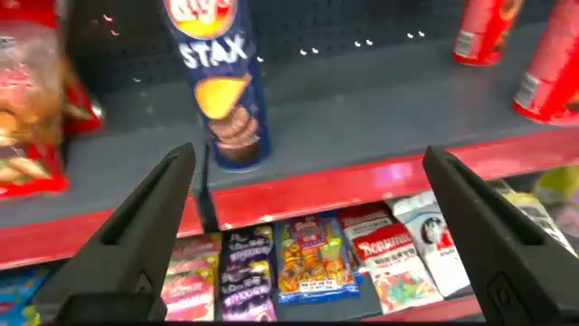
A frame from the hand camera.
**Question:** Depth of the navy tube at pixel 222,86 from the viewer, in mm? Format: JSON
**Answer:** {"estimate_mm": 253}

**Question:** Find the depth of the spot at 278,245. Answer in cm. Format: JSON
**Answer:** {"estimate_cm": 68.4}

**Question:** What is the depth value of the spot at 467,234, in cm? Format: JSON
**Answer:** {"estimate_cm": 9.9}

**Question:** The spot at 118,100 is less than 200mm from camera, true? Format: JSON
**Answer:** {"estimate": false}

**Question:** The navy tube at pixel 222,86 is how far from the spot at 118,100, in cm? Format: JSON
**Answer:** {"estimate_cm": 32.3}

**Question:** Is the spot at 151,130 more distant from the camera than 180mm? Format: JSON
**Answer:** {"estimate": true}

